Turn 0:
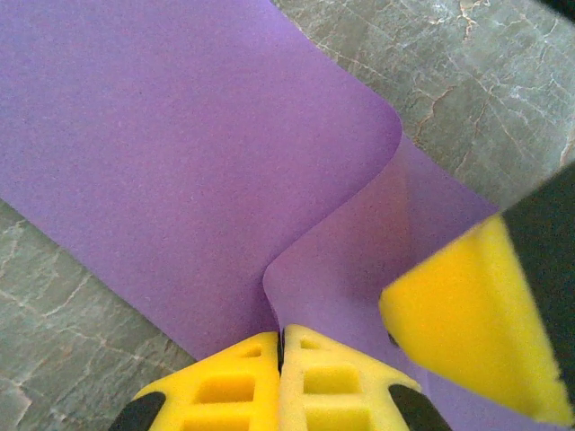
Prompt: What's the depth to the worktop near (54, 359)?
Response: ~80 millimeters.

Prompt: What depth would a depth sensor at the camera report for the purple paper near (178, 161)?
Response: ~96 millimeters.

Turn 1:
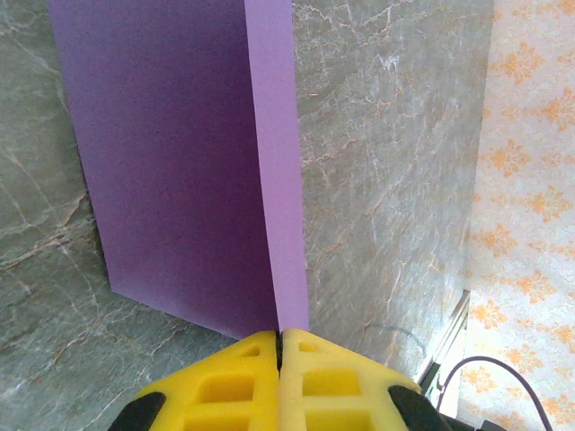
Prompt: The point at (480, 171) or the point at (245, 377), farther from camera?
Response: The point at (480, 171).

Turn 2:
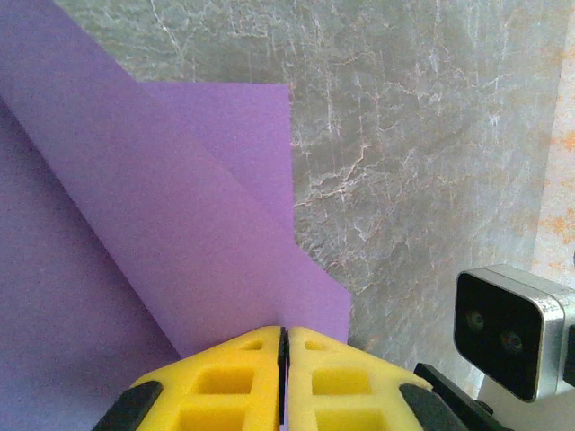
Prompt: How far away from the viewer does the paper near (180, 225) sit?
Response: ~79 millimeters.

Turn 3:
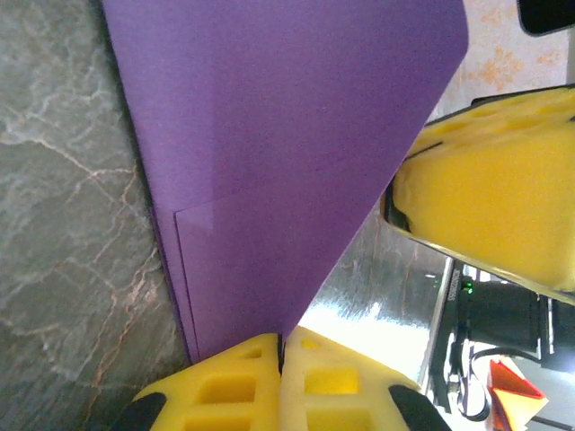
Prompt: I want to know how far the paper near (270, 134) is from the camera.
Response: ~81 millimeters.

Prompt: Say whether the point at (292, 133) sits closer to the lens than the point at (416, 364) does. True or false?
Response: True.

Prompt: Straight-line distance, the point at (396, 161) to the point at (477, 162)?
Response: ~18 millimeters.

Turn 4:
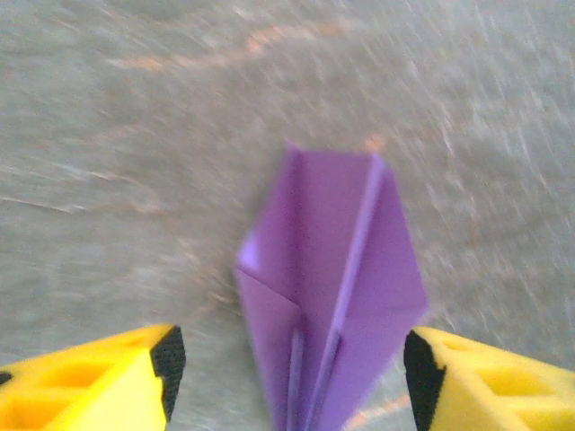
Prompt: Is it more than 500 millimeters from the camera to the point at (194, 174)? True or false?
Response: False.

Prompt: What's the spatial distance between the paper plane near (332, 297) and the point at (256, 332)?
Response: ~47 millimeters.

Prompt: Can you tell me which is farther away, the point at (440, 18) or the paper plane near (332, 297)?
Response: The point at (440, 18).

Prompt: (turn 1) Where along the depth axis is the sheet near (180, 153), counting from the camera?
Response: ~81 millimeters.

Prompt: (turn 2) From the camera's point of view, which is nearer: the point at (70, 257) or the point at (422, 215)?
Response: The point at (70, 257).

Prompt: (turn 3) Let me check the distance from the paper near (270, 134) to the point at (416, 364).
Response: ~234 millimeters.

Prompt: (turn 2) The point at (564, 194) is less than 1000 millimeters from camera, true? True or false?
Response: True.

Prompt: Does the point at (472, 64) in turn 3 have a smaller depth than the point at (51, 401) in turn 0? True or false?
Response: False.

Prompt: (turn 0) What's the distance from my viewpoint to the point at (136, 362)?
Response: ~85 millimeters.

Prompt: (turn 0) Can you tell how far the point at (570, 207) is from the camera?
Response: ~54 millimeters.

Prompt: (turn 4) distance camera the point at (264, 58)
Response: ~255 millimeters.

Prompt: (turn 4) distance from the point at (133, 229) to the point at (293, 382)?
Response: ~127 millimeters.

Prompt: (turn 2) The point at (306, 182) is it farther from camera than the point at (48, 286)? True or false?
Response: True.

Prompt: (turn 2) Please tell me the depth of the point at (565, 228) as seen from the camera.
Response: ~587 millimeters.

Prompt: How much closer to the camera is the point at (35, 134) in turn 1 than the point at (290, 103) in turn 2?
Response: 28 millimeters.

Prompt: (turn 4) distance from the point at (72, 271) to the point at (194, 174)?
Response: ~88 millimeters.

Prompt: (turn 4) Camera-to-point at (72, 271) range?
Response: ~194 millimeters.

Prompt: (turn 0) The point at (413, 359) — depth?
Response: ~81 millimeters.

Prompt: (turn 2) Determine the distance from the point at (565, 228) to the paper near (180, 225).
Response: ~711 millimeters.

